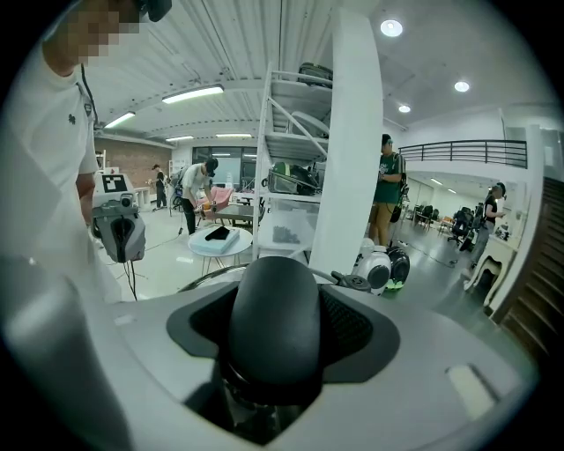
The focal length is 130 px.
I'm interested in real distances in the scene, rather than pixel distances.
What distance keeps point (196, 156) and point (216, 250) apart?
6.374 meters

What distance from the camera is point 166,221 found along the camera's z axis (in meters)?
2.952

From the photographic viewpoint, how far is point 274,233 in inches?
45.09

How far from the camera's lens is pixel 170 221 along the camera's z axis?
117.43 inches

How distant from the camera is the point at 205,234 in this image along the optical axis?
3.104 feet

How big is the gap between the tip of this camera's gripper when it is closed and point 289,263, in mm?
22

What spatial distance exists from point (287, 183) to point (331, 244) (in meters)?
0.529

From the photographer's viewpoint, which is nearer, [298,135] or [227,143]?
[298,135]

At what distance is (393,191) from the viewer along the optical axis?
127.1 centimetres

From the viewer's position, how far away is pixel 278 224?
3.679ft

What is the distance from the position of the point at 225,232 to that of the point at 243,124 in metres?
4.344

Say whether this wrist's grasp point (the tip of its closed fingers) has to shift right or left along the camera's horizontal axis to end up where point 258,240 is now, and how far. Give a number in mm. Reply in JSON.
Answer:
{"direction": "left", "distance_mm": 191}

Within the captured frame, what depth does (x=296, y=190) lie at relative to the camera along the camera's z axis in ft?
3.231

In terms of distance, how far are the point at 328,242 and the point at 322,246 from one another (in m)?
0.052

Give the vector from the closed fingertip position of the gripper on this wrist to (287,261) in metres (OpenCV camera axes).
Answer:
(0.012, -0.019, 0.006)

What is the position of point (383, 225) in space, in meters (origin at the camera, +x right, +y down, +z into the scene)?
(1.265, 0.036, 1.421)

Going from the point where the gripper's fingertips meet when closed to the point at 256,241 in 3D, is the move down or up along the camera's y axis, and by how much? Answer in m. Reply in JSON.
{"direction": "down", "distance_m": 0.100}

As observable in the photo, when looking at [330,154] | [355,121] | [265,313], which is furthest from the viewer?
[330,154]

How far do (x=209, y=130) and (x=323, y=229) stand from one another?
17.663 feet

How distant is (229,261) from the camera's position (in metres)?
1.808

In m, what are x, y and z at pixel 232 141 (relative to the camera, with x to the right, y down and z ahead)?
(-2.069, -3.375, 4.878)

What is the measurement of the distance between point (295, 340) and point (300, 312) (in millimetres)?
20

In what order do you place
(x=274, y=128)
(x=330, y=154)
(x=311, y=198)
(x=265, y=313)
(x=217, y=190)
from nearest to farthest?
(x=265, y=313), (x=330, y=154), (x=311, y=198), (x=274, y=128), (x=217, y=190)

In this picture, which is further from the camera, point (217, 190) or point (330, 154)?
point (217, 190)

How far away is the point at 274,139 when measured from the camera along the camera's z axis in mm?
926

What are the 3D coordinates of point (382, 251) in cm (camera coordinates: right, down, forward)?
(78.3, 22.8, 87.7)
